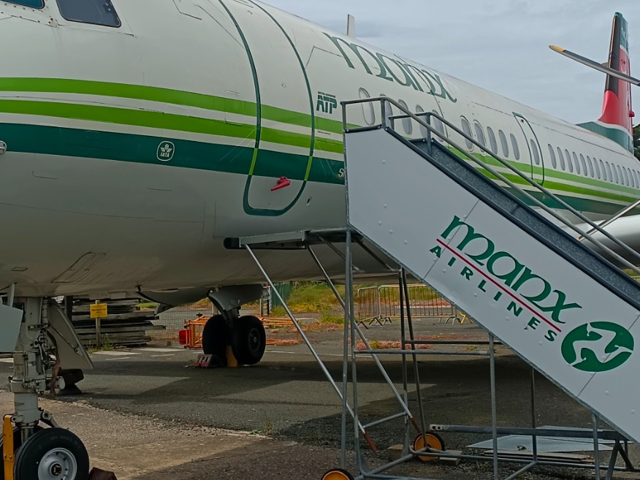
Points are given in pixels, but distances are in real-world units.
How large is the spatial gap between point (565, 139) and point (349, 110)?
339 inches

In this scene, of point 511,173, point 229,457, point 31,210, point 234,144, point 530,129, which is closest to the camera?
point 31,210

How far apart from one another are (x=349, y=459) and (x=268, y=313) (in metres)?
28.5

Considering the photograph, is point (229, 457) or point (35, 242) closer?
point (35, 242)

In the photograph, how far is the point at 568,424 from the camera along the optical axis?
10.6 meters

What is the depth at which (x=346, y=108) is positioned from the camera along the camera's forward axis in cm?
966

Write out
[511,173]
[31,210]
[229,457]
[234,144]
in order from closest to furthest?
[31,210] < [234,144] < [229,457] < [511,173]

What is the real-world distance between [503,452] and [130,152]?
4.34m

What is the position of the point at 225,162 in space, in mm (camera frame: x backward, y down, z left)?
(-7635, -629, 770)

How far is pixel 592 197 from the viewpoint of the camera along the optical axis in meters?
17.6

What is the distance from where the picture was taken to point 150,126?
688 cm

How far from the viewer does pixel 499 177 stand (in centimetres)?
742

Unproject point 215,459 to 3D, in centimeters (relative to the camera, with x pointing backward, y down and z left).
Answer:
(-902, 209, 100)

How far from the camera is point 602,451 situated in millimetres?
8708

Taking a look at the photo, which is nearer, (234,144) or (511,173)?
(234,144)

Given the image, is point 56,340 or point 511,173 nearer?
point 56,340

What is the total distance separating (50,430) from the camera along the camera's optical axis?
711 cm

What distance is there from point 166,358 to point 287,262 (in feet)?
39.3

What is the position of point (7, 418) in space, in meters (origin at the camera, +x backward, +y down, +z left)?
(-7.03, 1.35, 2.36)

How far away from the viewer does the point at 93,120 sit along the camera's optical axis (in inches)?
254

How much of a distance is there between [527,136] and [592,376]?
360 inches

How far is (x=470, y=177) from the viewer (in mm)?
7396

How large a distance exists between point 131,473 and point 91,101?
3.65 meters
